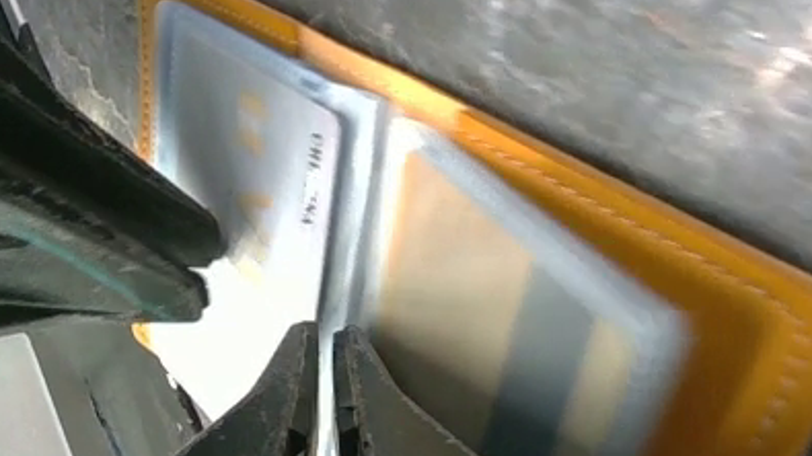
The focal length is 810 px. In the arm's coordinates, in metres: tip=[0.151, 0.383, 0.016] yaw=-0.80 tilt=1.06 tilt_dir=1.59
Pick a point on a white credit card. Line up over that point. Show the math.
White credit card: at (245, 142)
Spot straight below the gripper: (361, 331)
Gap right in the image ≈ -0.025 m
Gap up in the image ≈ 0.034 m
Image right, in the arm's axes = (cos(yaw), sin(yaw)) = (cos(-0.80), sin(-0.80)) = (0.697, -0.717)
Image up, in the arm's axes = (-sin(yaw), cos(yaw)) = (0.717, 0.697)
Move = gap right × image right + gap up × image up = -0.025 × (0.697, -0.717) + 0.034 × (0.717, 0.697) = (0.007, 0.042) m
New position = tip + move = (0.151, 0.383) + (0.007, 0.042) = (0.158, 0.425) m
Length of the move = √(0.007² + 0.042²) = 0.043 m
Already lined up (within 0.02 m)? 0.043 ≥ 0.02, so no
